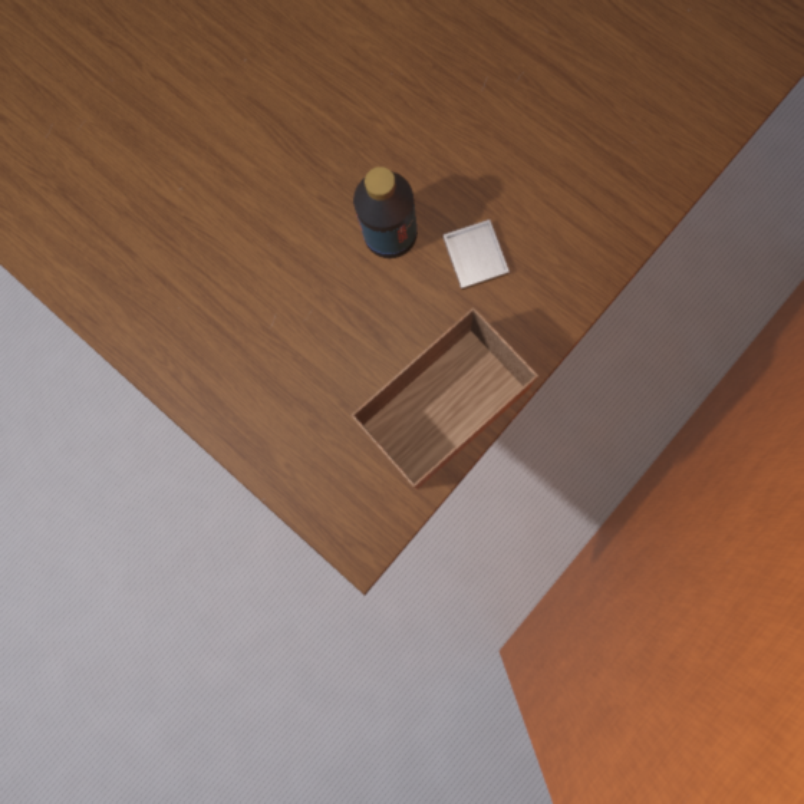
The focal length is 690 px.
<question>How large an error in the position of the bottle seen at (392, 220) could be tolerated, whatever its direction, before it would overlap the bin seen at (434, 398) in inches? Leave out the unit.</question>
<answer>4.7</answer>
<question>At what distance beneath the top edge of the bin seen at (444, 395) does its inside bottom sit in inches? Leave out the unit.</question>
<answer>3.3</answer>
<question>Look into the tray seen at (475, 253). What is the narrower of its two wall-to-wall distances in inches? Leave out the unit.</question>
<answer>2.1</answer>
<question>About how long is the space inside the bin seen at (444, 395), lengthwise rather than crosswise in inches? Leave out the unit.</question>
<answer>6.5</answer>
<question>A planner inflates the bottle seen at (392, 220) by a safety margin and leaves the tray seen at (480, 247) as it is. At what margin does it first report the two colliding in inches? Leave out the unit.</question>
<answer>1.2</answer>
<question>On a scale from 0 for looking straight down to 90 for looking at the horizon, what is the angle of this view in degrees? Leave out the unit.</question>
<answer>10</answer>
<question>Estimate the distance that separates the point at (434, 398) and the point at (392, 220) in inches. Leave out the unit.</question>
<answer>8.0</answer>
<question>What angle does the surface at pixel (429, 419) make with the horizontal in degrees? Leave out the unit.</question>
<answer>0</answer>
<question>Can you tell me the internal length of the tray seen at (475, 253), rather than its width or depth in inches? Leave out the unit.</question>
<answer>2.5</answer>
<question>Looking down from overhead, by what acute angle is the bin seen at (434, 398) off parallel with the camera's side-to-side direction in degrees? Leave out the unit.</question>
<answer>41</answer>
